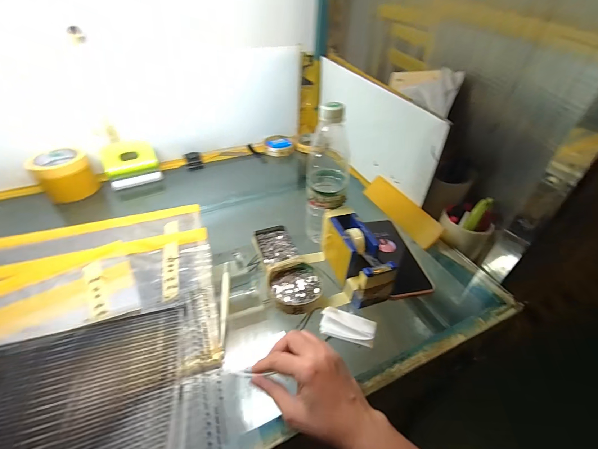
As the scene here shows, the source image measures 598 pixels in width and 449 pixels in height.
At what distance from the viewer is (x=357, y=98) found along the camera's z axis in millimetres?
645

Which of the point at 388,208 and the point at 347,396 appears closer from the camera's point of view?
the point at 347,396

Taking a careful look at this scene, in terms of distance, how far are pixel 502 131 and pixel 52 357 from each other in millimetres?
723

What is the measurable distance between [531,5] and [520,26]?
0.084ft

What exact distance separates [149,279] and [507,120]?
24.55 inches

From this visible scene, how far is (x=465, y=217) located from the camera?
1.614 ft

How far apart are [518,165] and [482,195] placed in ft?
0.275

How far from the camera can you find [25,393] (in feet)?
1.029

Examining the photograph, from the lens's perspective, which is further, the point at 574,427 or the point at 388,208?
the point at 574,427

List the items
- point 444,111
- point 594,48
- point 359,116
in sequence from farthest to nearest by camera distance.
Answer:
point 359,116
point 444,111
point 594,48

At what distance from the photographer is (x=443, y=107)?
526 mm

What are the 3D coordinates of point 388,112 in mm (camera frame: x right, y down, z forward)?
(174, -216, 559)

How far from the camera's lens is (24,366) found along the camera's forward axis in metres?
0.334

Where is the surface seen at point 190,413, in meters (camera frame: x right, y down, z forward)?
(-0.106, 0.185, 0.283)

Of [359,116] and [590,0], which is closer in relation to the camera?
[590,0]

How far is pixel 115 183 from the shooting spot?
2.038 ft

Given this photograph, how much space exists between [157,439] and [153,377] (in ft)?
0.235

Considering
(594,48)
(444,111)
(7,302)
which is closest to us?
(594,48)

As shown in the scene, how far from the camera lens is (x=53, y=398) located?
1.021ft

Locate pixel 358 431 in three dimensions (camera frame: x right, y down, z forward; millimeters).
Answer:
(54, 190, 265)

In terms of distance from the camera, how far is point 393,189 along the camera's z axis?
0.584 metres

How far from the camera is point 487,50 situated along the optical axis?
1.610 feet

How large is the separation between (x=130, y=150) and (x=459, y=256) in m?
0.693
